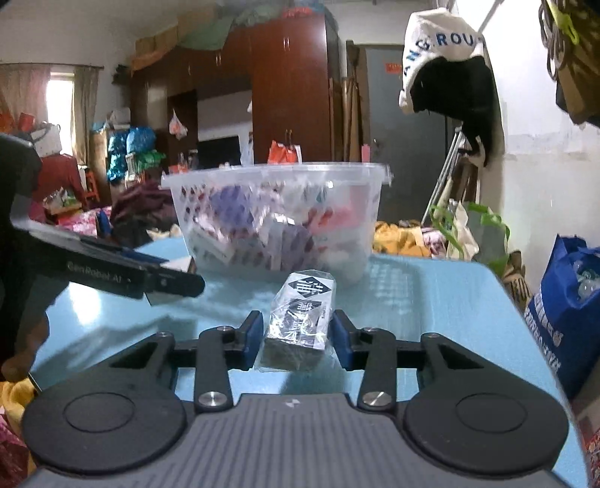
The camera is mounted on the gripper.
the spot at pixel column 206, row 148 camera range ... 10.0 feet.
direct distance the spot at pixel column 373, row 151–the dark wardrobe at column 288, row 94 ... 3.2 feet.
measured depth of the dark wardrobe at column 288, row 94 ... 7.6 feet.
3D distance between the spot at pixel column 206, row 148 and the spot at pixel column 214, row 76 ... 2.9 feet.
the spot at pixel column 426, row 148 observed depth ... 7.7 feet.
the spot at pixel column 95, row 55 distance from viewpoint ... 7.8 feet.
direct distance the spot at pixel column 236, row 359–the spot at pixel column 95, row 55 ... 14.9 feet.
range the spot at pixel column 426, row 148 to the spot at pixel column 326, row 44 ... 4.5 feet.
